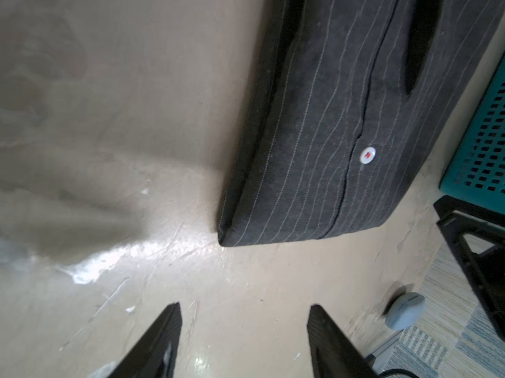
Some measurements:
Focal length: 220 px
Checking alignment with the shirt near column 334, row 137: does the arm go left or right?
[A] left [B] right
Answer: [B] right
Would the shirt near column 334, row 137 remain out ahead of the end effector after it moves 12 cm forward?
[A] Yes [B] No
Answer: [B] No
